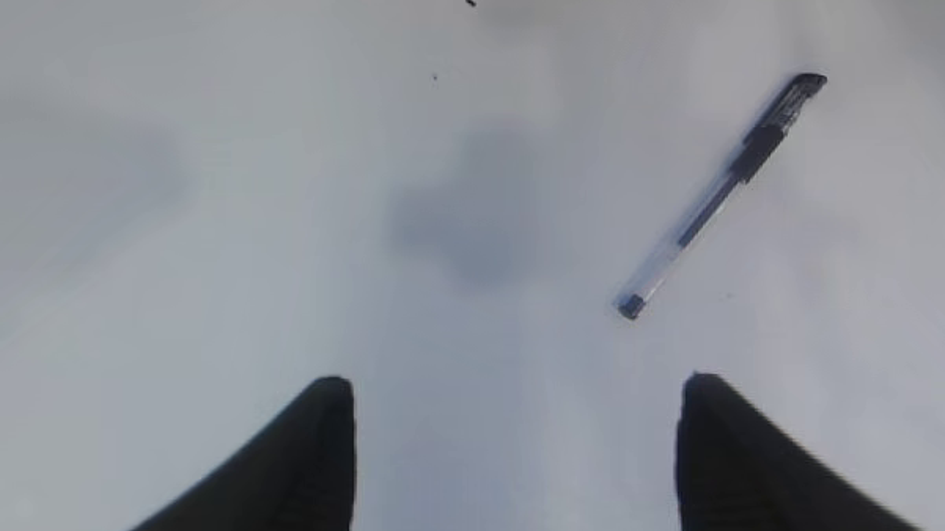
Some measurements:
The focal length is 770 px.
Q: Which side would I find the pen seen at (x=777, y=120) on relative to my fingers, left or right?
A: That's right.
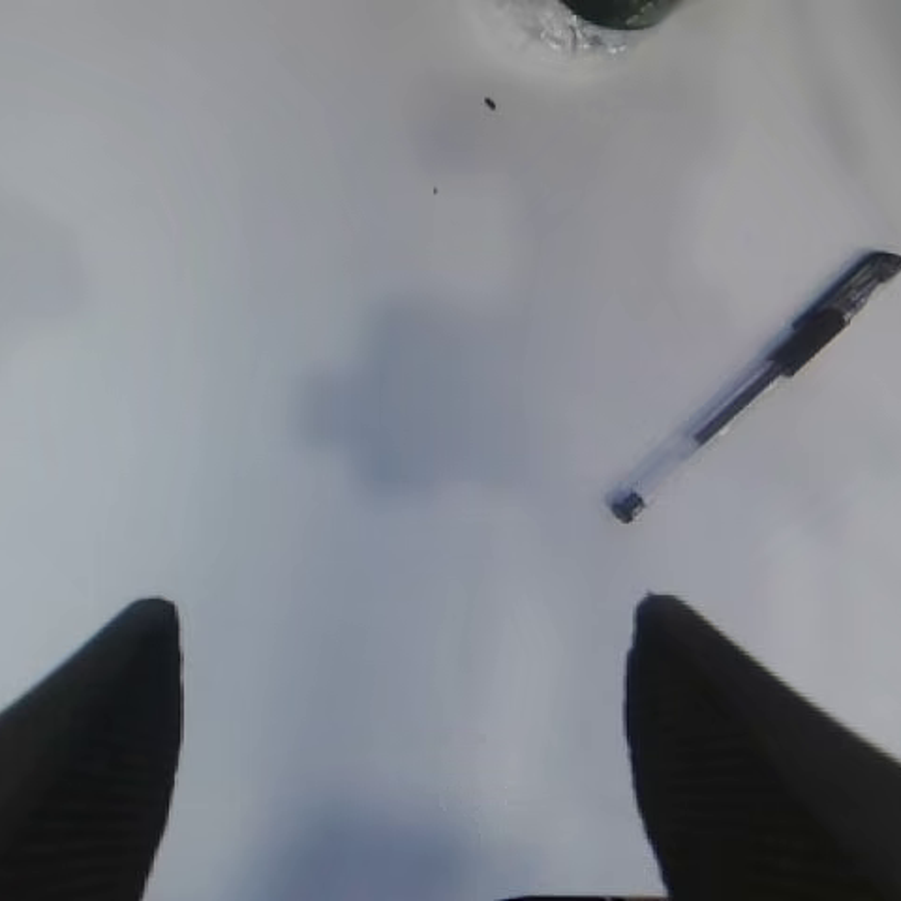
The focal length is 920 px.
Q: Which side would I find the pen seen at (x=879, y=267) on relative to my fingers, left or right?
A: That's right.
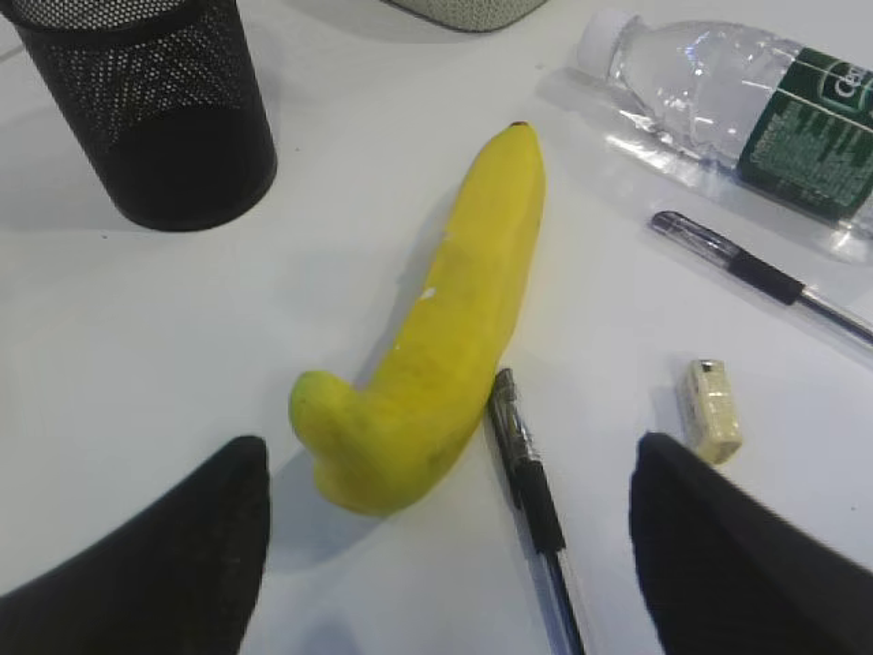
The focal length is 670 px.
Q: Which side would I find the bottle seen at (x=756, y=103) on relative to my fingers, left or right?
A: That's right.
